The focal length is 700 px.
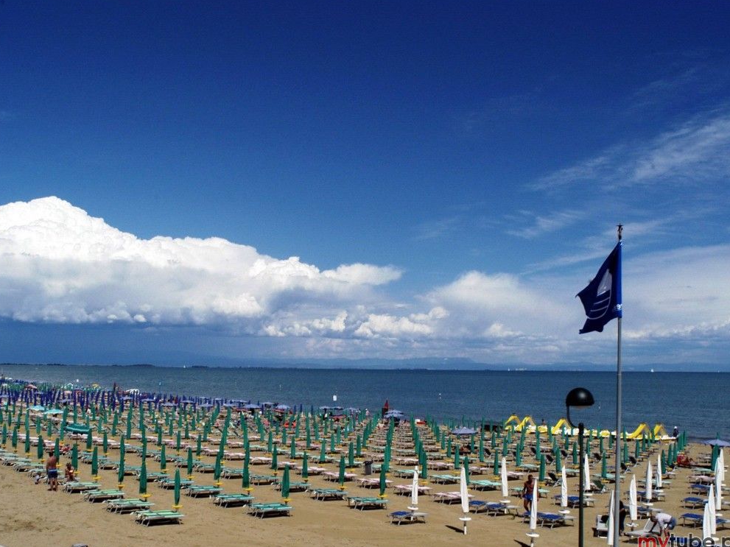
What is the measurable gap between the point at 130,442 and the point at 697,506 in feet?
88.0

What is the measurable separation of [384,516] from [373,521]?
0.80m

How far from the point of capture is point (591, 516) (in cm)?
2090

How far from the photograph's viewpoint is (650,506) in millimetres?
21520

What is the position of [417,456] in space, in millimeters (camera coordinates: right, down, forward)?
(2581, 9024, 34562)

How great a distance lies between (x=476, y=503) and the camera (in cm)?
2143

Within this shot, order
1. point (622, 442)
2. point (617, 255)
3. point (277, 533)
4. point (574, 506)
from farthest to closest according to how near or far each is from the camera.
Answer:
point (622, 442)
point (574, 506)
point (277, 533)
point (617, 255)

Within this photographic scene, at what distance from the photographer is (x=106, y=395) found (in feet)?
225

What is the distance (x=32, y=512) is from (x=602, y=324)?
16.1m

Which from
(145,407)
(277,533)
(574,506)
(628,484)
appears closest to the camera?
(277,533)

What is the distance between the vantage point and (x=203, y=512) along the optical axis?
20.0m

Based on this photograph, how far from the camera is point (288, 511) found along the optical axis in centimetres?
2060

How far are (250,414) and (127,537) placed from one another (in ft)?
138

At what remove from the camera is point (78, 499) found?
2127cm

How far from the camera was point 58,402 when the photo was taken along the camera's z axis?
56.6 m

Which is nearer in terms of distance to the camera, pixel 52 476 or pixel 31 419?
pixel 52 476

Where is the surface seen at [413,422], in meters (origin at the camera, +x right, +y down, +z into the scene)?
(3.05, 9.35, 43.97)

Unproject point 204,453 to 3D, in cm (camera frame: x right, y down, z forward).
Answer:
(-763, 855, 3330)

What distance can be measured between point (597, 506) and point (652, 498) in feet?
10.3

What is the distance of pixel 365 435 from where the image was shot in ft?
125

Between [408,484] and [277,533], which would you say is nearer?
[277,533]

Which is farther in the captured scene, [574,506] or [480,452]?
[480,452]

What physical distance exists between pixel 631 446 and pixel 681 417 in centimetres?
4081
